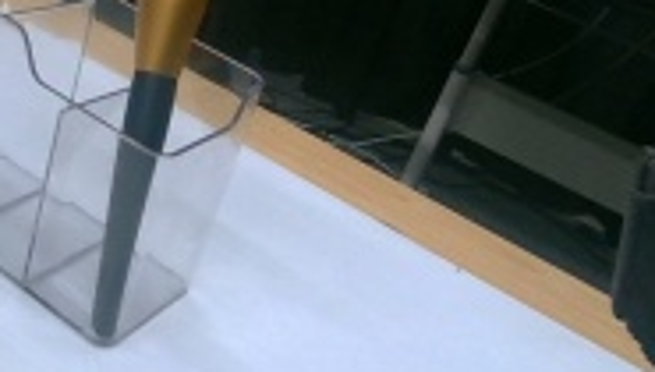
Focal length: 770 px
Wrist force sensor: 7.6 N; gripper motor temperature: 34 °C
Compared to the holder seen at (72, 147), how much farther from the lens is pixel (578, 51) (cm)? Format: JSON
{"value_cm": 150.2}
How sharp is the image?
Slightly blurry, low resolution
Estimate the distance that separates pixel (37, 221) and pixel (614, 175). Use cm. Format: JSON
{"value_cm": 163.9}
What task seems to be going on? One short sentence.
A brush-like object seems to be being put into or taken out of a clear holder.
Estimate the true distance between pixel (348, 86) and the holder seen at (72, 147). Use cm. Format: JSON
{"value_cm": 207.3}
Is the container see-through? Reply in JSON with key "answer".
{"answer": "yes"}
What is the distance between the camera and pixel (118, 249) (cm)? Format: JSON
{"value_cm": 25.8}
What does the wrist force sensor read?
7.6 N
